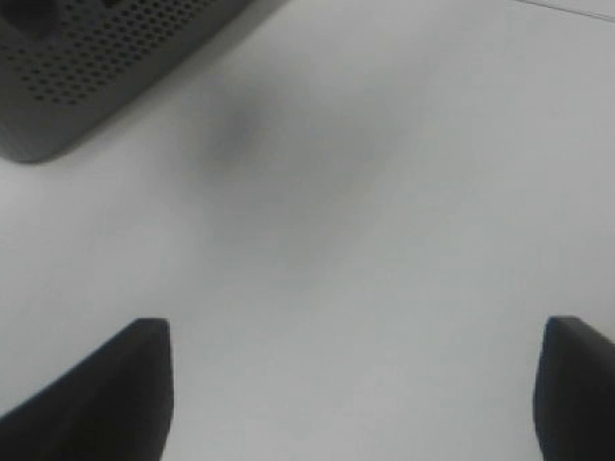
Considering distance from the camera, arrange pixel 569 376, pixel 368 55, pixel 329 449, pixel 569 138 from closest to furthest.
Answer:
1. pixel 569 376
2. pixel 329 449
3. pixel 569 138
4. pixel 368 55

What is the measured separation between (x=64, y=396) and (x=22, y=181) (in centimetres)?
57.3

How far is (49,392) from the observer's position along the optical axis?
3.59 inches

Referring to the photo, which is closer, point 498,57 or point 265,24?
point 498,57

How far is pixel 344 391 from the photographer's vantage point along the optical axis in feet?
1.33

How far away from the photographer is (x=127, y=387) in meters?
0.10

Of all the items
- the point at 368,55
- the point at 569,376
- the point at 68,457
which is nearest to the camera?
the point at 68,457

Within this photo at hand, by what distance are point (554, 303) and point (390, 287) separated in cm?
10.3

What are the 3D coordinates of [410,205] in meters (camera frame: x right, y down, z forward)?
(0.074, -0.018, 0.482)

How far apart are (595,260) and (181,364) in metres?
0.27

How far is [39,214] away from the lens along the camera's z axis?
1.911 ft

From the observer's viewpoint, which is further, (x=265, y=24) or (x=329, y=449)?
(x=265, y=24)

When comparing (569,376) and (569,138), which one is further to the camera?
(569,138)

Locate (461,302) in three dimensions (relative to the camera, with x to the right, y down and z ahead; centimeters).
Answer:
(9.7, 4.5, 42.2)

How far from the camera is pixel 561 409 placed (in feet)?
0.35

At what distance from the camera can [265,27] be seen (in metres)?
0.68

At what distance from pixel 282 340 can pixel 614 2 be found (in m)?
0.41

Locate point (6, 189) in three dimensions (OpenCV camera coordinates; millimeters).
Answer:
(-264, -37, 617)

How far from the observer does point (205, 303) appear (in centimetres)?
47.6

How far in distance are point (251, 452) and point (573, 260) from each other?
227 millimetres

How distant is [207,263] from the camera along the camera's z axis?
50.0 centimetres

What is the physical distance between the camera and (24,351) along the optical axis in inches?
19.43

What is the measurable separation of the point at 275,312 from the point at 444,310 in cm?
11.2
